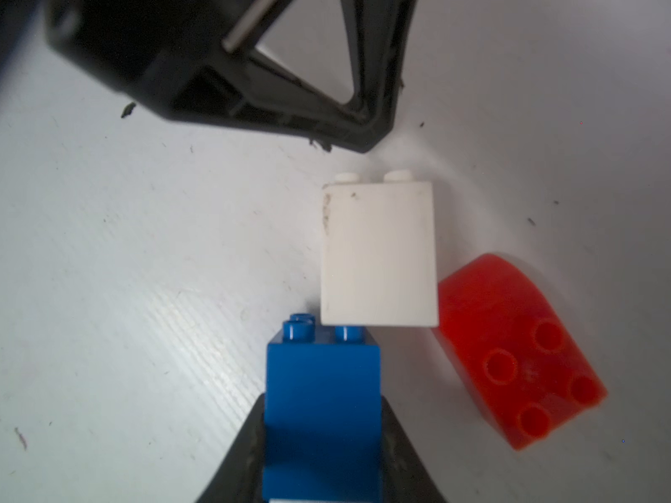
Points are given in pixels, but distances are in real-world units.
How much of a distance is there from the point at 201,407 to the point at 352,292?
0.077 m

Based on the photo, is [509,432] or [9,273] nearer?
[509,432]

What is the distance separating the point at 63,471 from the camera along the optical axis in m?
0.107

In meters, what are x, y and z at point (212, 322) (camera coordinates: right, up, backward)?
(-0.050, -0.027, -0.110)

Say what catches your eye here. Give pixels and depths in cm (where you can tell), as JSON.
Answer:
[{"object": "white brick", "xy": [379, 252], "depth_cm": 8.7}, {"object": "blue brick", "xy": [323, 375]}]

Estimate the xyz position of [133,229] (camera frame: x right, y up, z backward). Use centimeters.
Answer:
(-8.7, 0.9, -11.5)

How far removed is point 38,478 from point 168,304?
0.084 metres

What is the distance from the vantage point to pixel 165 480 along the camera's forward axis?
10.6 cm

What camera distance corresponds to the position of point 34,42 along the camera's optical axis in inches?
4.96

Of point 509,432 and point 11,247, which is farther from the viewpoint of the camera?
point 11,247

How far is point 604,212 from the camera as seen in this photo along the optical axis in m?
0.111

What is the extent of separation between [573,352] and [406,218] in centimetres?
6.5

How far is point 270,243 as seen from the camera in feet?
0.368

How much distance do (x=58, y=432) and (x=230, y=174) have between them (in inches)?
4.77

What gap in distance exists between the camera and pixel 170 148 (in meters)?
0.118

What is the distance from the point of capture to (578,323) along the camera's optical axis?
107 mm

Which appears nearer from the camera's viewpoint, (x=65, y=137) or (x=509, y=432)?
(x=509, y=432)

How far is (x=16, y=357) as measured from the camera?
11.1cm
